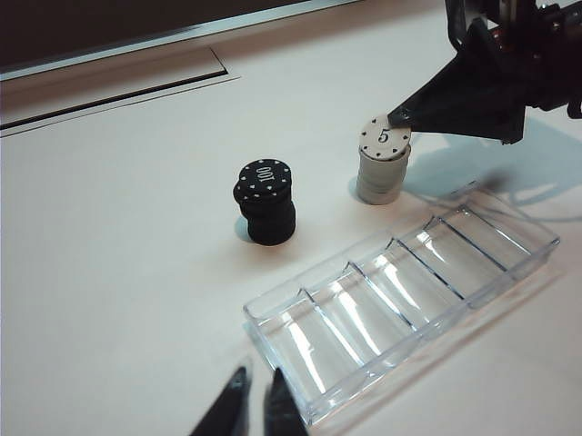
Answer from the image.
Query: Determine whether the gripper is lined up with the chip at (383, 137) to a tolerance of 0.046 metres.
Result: No.
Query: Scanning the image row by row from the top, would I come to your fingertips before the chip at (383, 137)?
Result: No.
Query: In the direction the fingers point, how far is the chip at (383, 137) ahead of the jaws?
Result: To be level with the chip at (383, 137), the gripper must still advance 244 millimetres.
